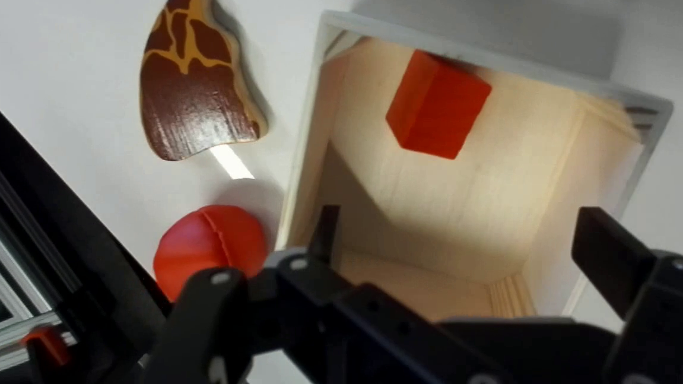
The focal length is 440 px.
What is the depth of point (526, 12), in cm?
20.7
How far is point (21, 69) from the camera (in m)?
0.244
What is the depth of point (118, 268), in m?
0.407
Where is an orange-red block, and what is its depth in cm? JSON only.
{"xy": [439, 105], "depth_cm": 19.2}
